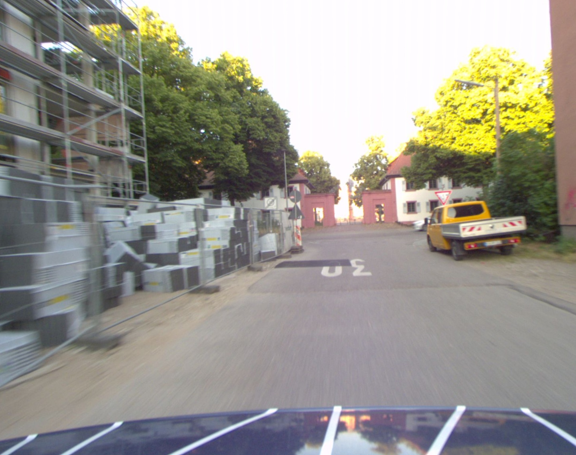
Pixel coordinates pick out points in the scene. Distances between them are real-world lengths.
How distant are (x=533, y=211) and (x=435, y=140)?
22.7m

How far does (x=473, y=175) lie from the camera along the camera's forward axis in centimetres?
3346

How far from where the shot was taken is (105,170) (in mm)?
17493

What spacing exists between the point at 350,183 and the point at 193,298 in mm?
42143

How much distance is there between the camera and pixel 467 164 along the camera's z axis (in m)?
33.8

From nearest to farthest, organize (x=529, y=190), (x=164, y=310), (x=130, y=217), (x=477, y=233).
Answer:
(x=164, y=310) → (x=477, y=233) → (x=529, y=190) → (x=130, y=217)

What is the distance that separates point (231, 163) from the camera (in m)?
28.5

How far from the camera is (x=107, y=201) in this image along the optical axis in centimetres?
1593

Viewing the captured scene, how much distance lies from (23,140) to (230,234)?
7595 millimetres

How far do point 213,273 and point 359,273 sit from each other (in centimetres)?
412

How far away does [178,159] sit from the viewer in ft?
85.7

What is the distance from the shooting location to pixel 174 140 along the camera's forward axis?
993 inches

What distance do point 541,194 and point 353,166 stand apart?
5604cm

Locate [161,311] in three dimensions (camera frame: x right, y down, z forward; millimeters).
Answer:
(-2117, 1450, 6692)

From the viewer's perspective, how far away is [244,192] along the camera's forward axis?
3743 cm

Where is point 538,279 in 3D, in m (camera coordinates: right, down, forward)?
(6.01, 1.24, 7.96)

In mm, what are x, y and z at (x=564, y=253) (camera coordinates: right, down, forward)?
(7869, 760, 9352)

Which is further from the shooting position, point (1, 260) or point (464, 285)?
point (464, 285)

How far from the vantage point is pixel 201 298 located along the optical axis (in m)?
8.28

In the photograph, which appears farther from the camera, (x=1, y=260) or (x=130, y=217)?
(x=130, y=217)

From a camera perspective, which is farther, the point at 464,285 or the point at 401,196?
the point at 401,196

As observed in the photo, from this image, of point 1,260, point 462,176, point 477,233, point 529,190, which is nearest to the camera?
point 1,260

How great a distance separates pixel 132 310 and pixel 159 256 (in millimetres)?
2862
